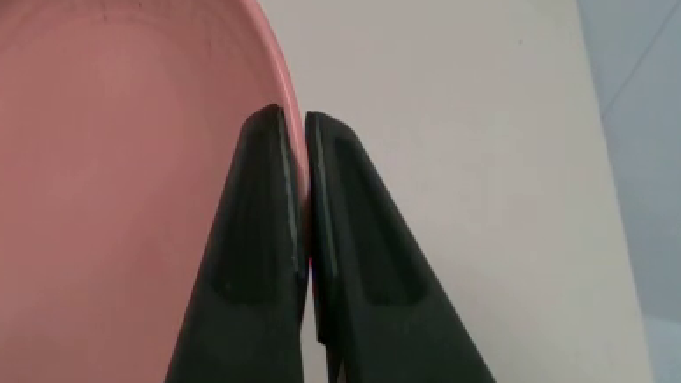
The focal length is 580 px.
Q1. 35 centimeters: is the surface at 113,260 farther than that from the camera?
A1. No

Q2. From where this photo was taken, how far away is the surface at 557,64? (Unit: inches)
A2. ~22.3 inches

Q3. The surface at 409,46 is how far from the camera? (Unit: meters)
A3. ~0.568 meters

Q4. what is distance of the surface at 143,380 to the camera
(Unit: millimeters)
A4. ~157 millimeters

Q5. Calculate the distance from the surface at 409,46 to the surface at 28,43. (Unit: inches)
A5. ~17.0 inches

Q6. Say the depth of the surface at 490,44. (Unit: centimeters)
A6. ~57.9 centimeters

